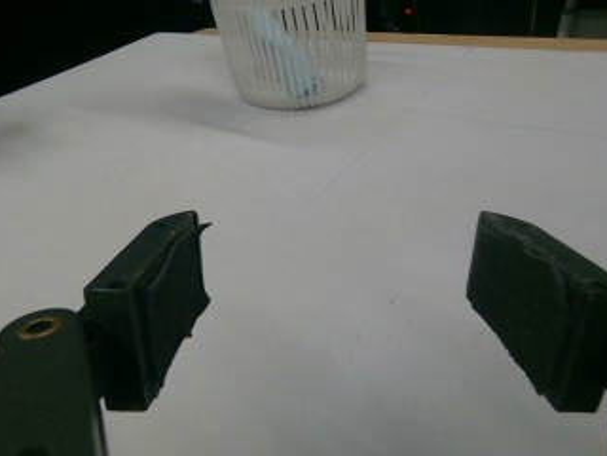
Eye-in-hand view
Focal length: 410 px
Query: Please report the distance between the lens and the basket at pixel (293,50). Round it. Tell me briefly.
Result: Looks like 31 centimetres.
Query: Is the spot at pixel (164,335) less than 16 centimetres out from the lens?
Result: Yes
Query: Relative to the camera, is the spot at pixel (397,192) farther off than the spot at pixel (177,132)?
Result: No
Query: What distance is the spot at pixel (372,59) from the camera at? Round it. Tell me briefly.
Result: About 41 centimetres from the camera.
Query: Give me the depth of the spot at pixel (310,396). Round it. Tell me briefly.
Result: 15 centimetres, roughly.
